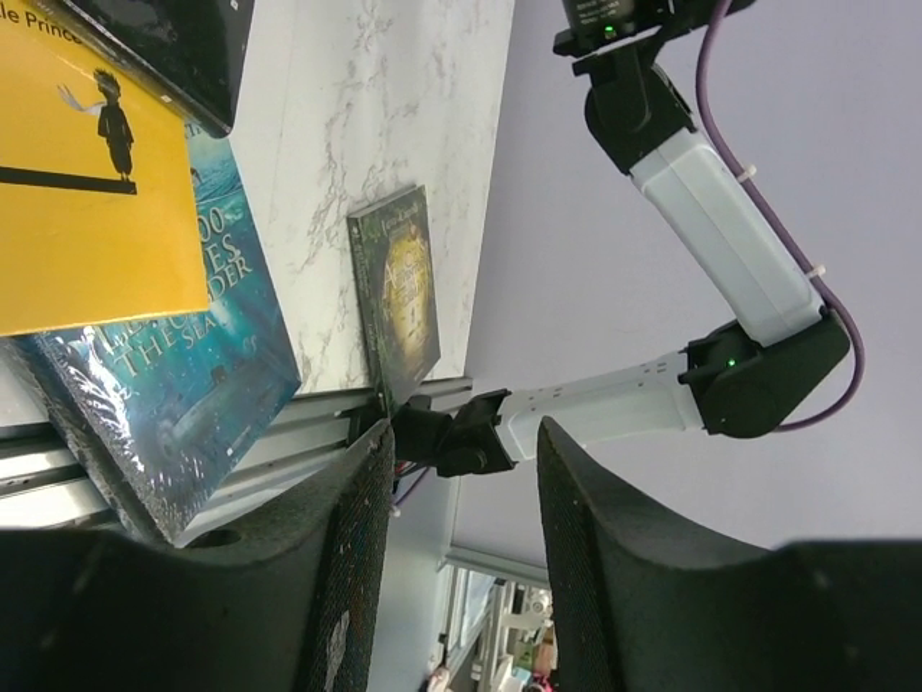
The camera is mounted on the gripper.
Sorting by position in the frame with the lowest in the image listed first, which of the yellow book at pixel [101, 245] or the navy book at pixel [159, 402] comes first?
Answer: The navy book
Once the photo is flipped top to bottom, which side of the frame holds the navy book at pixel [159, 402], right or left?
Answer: Left
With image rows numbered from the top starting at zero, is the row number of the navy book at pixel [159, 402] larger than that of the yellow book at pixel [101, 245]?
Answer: Yes
